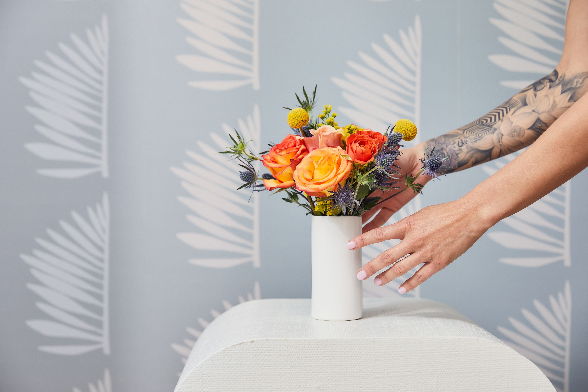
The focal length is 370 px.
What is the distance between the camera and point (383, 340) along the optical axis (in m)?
0.63

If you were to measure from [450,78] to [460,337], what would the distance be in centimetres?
101

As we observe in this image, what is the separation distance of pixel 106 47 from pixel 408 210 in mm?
1197

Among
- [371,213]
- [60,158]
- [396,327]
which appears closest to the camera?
[396,327]

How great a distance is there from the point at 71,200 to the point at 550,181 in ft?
4.46

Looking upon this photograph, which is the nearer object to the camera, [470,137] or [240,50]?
[470,137]

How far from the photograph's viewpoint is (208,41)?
129 cm

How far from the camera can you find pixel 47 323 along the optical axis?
126 cm

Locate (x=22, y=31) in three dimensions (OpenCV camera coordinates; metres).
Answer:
(-0.92, -0.56, 1.26)

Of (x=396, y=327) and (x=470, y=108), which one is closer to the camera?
(x=396, y=327)

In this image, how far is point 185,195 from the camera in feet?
4.24

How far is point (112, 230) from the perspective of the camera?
4.20 ft

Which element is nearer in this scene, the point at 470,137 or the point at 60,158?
the point at 470,137

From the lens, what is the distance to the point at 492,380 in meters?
0.63

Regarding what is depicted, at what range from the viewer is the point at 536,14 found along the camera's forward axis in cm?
134

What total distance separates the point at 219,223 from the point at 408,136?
0.78 meters

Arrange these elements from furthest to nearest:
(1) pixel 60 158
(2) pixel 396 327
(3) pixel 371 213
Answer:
(1) pixel 60 158, (3) pixel 371 213, (2) pixel 396 327

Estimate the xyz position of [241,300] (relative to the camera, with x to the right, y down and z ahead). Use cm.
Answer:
(-19, 37, 130)

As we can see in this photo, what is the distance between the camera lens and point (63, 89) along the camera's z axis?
1268 millimetres

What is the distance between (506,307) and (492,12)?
106cm

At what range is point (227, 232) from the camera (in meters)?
1.30

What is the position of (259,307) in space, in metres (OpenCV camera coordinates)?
(-0.08, 0.27, 0.89)

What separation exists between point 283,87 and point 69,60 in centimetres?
74
